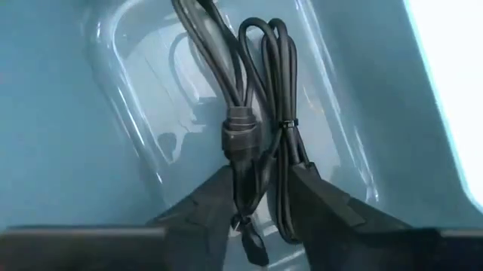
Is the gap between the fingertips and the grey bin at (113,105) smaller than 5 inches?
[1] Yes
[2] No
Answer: [1] Yes
